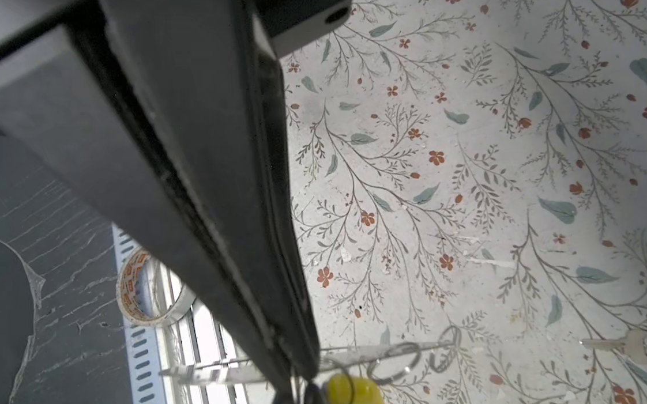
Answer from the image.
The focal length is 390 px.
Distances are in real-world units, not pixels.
(1) Length of the straight line joining point (606, 333) and point (172, 363)? Use a full sentence.
Solution: The distance of point (606, 333) from point (172, 363) is about 0.420 metres.
(2) Can you see whether point (622, 308) or point (143, 97) is farther from the camera? Use a full sentence.
Solution: Of point (622, 308) and point (143, 97), the more remote from the camera is point (622, 308).
(3) I need to know: is point (237, 206) nearer the camera than point (172, 363) is? Return a boolean.
Solution: True
(4) Can you tell how much farther the camera is from point (45, 361) than from point (71, 153)? Use a full sentence.
Solution: The difference in camera distance, point (45, 361) minus point (71, 153), is 0.397 metres.
(5) Depth estimate for point (606, 333), please. Use a full sentence.
Solution: Point (606, 333) lies at roughly 0.347 metres from the camera.
(6) How far are point (622, 308) and point (45, 361) from each other? Use a full sentence.
Solution: Measured point to point, point (622, 308) and point (45, 361) are 0.611 metres apart.
(7) I'd like to know the distance between point (237, 206) and point (143, 97). Use a full sentence.
Solution: The distance from point (237, 206) to point (143, 97) is 0.023 metres.
